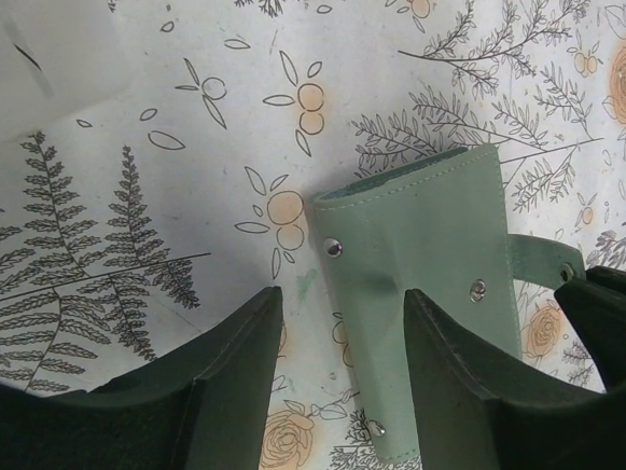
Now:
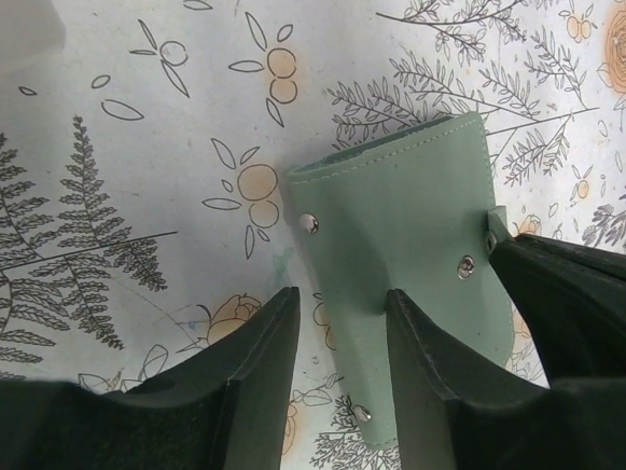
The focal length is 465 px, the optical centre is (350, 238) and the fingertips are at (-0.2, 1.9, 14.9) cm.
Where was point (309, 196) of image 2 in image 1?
[334, 222]
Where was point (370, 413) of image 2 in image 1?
[384, 428]
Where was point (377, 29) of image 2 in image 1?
[399, 65]
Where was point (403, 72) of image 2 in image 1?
[421, 105]
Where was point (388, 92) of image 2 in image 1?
[407, 123]
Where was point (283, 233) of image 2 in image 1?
[307, 255]
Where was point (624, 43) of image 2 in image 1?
out of view
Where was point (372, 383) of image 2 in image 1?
[387, 399]
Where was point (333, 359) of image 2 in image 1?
[349, 375]
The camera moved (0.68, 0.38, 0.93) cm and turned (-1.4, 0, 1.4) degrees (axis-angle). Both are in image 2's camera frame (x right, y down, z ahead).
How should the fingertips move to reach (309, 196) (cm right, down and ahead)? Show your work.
Match in image 1: (334, 222)
Lens distortion: small
Without the rotation = (334, 222) rotated by (1.4, 0, -1.4) degrees = (333, 211)
Disparity in x = 333 - 309 = 24 px
Pixels from centre = 333 - 350 = -17 px
Depth = (focal length * move right - pixels from centre * move ahead) / disparity = (465 * 0.68 - (-17) * 0.93) / 24 = (316.2 - (-15.81)) / 24 = 332.01 / 24 = 13.8 cm
Right of the camera = (x - centre x) * depth / focal length = (309 - 350) * 13.8 / 465 = -1.2 cm
Down from the camera = (y - centre y) * depth / focal length = (196 - 238) * 13.8 / 465 = -1.2 cm
From the fingertips = (right, down, depth) - fingertips = (-1.2, -1.2, 13.8) - (-0.2, 1.9, 14.9) = (-1.0, -3.1, -1.1) cm
If I closed now, would that point be between the fingertips? no
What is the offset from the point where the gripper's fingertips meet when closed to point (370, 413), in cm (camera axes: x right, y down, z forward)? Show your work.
Match in image 1: (384, 428)
Lens distortion: small
Without the rotation = (384, 428) rotated by (1.4, 0, -1.4) degrees = (388, 414)
Disparity in x = 388 - 370 = 18 px
Pixels from centre = 388 - 350 = 38 px
Depth = (focal length * move right - pixels from centre * move ahead) / disparity = (465 * 0.68 - 38 * 0.93) / 18 = (316.2 - 35.34) / 18 = 280.86 / 18 = 15.6 cm
Right of the camera = (x - centre x) * depth / focal length = (370 - 350) * 15.6 / 465 = 0.7 cm
Down from the camera = (y - centre y) * depth / focal length = (413 - 238) * 15.6 / 465 = 5.9 cm
From the fingertips = (right, down, depth) - fingertips = (0.7, 5.9, 15.6) - (-0.2, 1.9, 14.9) = (0.9, 4.0, 0.7) cm
If I closed now, would that point be between the fingertips? no
